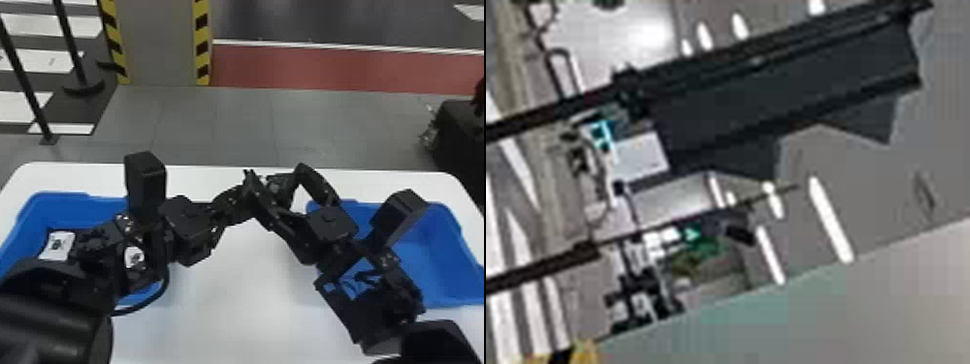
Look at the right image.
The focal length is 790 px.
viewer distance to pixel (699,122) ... 206.6 cm
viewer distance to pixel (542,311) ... 625.6 cm
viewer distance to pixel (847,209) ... 677.4 cm
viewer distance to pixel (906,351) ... 232.8 cm
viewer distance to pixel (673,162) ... 206.9 cm
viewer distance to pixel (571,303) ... 770.1 cm
